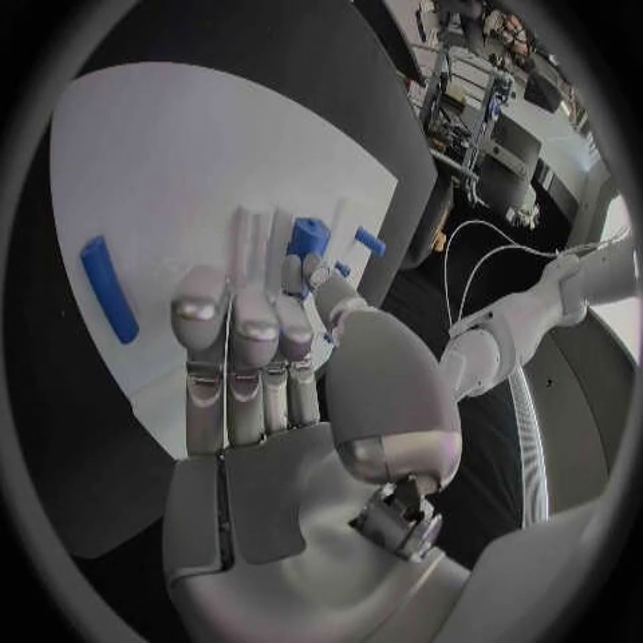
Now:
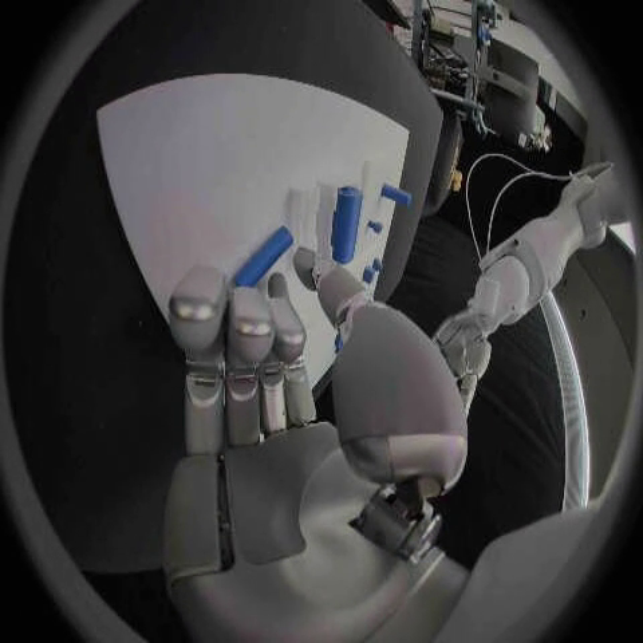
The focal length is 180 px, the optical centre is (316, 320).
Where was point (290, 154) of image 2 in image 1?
[244, 168]
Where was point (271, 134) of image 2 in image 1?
[224, 140]
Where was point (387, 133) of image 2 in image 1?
[374, 176]
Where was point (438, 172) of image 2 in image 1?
[423, 230]
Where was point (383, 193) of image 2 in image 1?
[358, 237]
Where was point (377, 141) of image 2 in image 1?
[358, 179]
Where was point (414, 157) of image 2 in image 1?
[399, 208]
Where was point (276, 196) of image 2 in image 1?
[220, 212]
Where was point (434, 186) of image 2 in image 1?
[418, 243]
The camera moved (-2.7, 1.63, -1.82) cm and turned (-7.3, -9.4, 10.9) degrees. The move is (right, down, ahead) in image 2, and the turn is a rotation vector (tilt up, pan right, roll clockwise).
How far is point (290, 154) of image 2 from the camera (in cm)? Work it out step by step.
Match in image 1: (244, 168)
Lens distortion: too large to triangulate
Depth ~ 11.1 cm
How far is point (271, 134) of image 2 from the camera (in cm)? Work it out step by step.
Match in image 1: (224, 140)
Lens distortion: too large to triangulate
Depth ~ 9.4 cm
